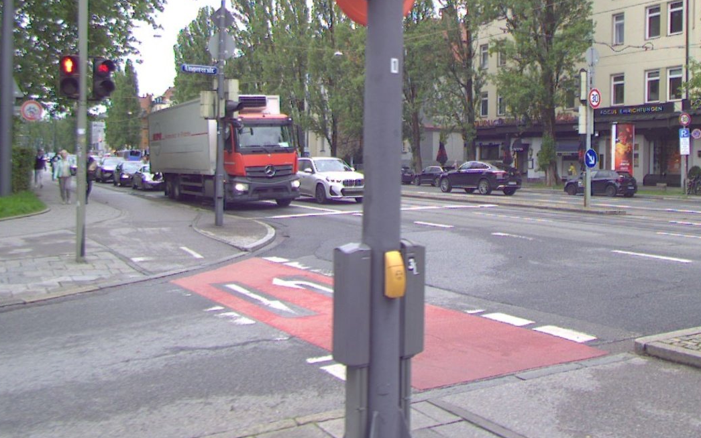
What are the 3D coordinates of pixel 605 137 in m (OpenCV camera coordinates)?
(19.07, -5.83, 48.46)

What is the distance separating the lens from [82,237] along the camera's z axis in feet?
38.0

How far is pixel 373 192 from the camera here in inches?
110

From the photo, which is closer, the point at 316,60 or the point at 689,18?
the point at 689,18

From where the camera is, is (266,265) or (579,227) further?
(579,227)

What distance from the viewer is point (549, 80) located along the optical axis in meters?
44.8

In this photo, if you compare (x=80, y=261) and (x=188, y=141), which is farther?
(x=188, y=141)

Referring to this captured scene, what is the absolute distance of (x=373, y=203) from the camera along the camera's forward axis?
2.78 meters

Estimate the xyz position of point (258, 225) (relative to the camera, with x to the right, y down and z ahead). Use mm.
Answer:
(-1966, 113, 14336)

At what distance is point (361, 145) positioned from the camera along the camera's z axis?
2.76 m

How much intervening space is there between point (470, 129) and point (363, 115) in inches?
1993

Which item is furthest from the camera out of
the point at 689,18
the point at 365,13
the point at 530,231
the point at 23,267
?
the point at 689,18

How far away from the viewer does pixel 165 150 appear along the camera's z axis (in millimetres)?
27220

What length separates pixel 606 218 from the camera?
54.3ft

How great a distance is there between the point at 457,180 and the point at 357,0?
30566mm

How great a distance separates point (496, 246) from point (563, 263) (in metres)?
2.04

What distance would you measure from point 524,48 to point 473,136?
16.4m

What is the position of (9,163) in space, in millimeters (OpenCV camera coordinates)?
(-11394, -1795, 22385)

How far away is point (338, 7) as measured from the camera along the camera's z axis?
123 inches

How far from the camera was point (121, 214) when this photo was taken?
16.0 meters

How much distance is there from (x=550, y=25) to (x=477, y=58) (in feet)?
53.9

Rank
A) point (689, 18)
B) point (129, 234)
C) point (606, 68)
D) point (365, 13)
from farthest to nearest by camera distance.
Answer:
point (606, 68) → point (689, 18) → point (129, 234) → point (365, 13)

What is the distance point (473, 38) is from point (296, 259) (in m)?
55.5
